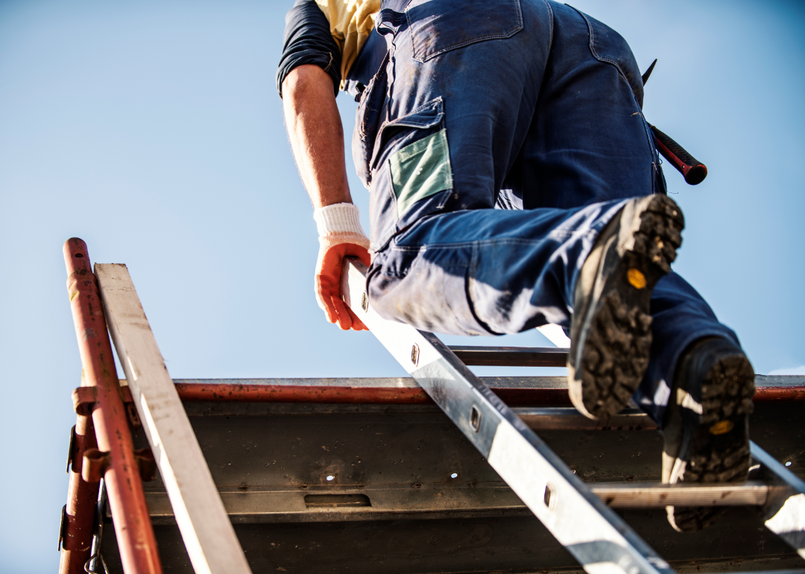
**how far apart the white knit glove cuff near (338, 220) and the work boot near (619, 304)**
Straight line: 0.76 metres.

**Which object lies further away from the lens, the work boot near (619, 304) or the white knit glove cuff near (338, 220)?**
Farther: the white knit glove cuff

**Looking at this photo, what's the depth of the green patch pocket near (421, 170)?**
About 1.28 metres.

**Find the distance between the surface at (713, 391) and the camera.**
Looks like 1.02 metres.

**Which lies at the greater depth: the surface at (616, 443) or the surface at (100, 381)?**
That would be the surface at (616, 443).

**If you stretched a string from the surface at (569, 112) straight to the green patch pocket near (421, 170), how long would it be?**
It comes to 0.30 metres.

